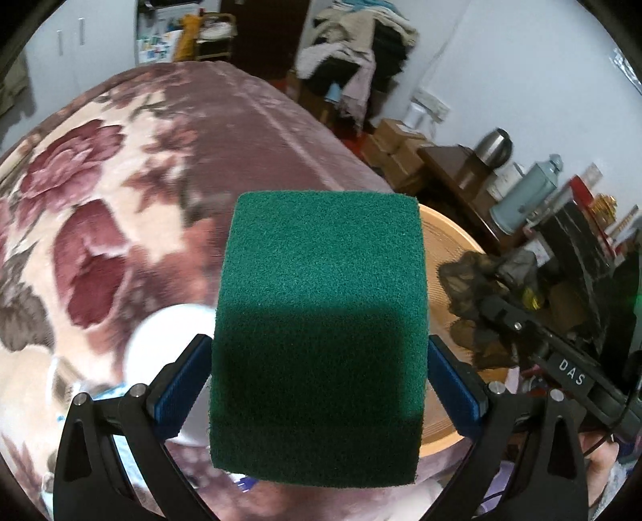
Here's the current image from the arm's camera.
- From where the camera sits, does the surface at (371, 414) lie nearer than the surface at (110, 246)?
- yes
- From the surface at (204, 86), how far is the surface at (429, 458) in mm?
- roughly 982 mm
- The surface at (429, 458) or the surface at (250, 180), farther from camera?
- Farther: the surface at (250, 180)
